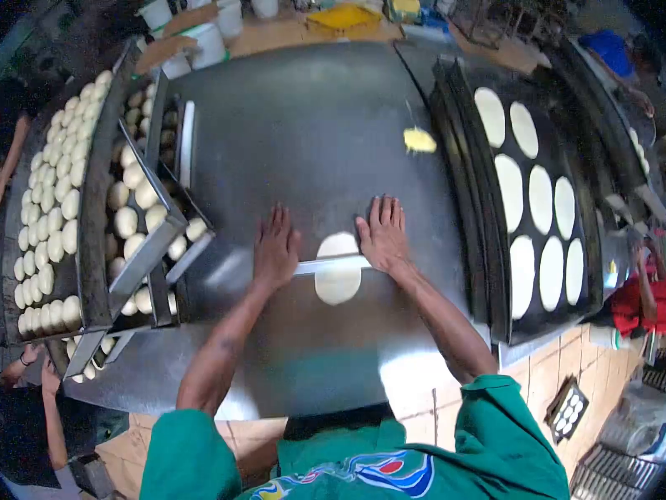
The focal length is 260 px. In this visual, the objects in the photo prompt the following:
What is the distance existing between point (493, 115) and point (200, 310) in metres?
0.796

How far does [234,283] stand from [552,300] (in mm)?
718

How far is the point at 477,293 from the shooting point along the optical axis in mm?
453

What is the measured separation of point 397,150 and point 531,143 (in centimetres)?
35.7

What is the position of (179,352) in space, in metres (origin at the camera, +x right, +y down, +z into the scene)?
(-0.342, 0.226, 0.464)

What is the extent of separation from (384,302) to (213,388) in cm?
34.2

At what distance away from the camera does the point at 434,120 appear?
54.9 cm

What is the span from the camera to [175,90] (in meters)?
0.595

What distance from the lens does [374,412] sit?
479 mm

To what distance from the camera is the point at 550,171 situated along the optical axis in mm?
451

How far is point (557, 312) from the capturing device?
0.419 meters

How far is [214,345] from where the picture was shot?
321 mm

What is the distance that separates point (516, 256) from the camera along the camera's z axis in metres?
0.412

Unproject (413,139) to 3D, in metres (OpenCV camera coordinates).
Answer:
(0.191, -0.263, 0.548)

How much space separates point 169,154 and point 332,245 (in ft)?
1.418

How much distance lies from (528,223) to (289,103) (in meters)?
0.635

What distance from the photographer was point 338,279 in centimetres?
48.3

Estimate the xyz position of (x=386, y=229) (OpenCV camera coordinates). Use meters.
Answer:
(0.101, -0.039, 0.475)
